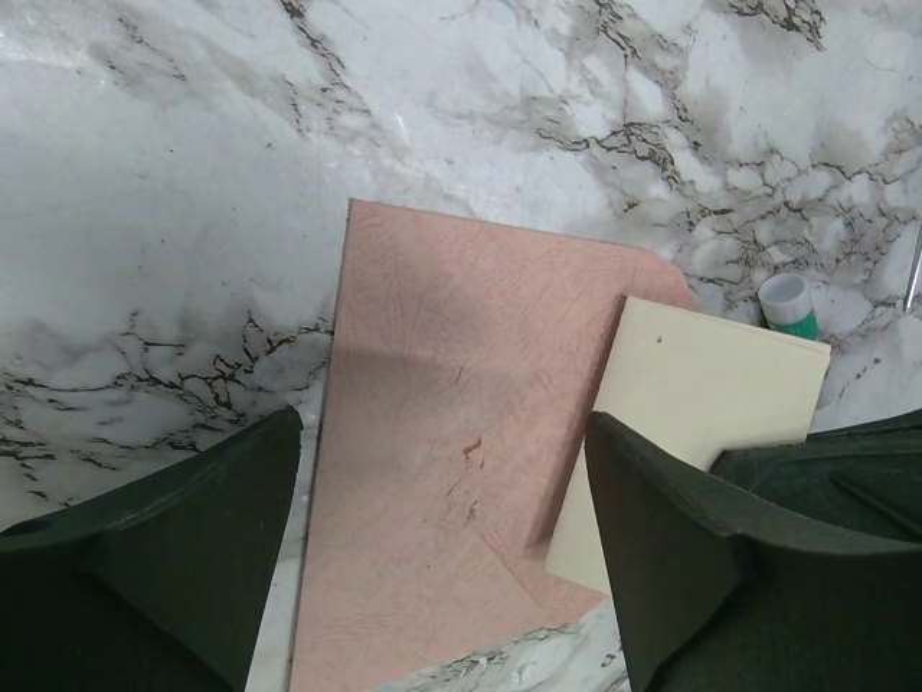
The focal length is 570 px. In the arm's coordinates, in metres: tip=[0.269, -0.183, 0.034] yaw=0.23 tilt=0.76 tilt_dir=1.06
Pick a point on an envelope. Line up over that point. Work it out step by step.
Envelope: at (476, 325)
Spot straight below the gripper: (401, 394)
Gap right in the image ≈ 0.026 m
Gap up in the image ≈ 0.018 m
Image right, in the arm's axes = (cos(yaw), sin(yaw)) = (cos(0.23), sin(0.23)) = (0.974, 0.228)
Image up, in the arm's axes = (-sin(yaw), cos(yaw)) = (-0.228, 0.974)
Move = gap right · image right + gap up · image up = 0.026 · (0.974, 0.228) + 0.018 · (-0.228, 0.974) = (0.021, 0.023) m
New position = tip + move = (0.269, -0.183) + (0.021, 0.023) = (0.290, -0.160) m
Distance to move = √(0.021² + 0.023²) = 0.031 m
Lined up to begin with (within 0.02 m)? 0.031 ≥ 0.02, so no
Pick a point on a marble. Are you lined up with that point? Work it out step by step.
Marble: at (190, 143)
Spot straight below the gripper: (401, 394)
Gap right in the image ≈ -0.047 m
Gap up in the image ≈ 0.070 m
Image right, in the arm's axes = (cos(yaw), sin(yaw)) = (cos(0.23), sin(0.23)) = (0.974, 0.228)
Image up, in the arm's axes = (-sin(yaw), cos(yaw)) = (-0.228, 0.974)
Move = gap right · image right + gap up · image up = -0.047 · (0.974, 0.228) + 0.070 · (-0.228, 0.974) = (-0.062, 0.057) m
New position = tip + move = (0.269, -0.183) + (-0.062, 0.057) = (0.207, -0.126) m
Distance to move = √((-0.062)² + 0.057²) = 0.084 m
Lined up (within 0.02 m)? 0.084 ≥ 0.02, so no
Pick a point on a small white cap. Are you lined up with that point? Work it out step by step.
Small white cap: at (785, 299)
Spot straight below the gripper: (401, 394)
Gap right in the image ≈ 0.179 m
Gap up in the image ≈ 0.008 m
Image right, in the arm's axes = (cos(yaw), sin(yaw)) = (cos(0.23), sin(0.23)) = (0.974, 0.228)
Image up, in the arm's axes = (-sin(yaw), cos(yaw)) = (-0.228, 0.974)
Move = gap right · image right + gap up · image up = 0.179 · (0.974, 0.228) + 0.008 · (-0.228, 0.974) = (0.173, 0.049) m
New position = tip + move = (0.269, -0.183) + (0.173, 0.049) = (0.442, -0.134) m
Distance to move = √(0.173² + 0.049²) = 0.180 m
Lined up (within 0.02 m)? 0.180 ≥ 0.02, so no
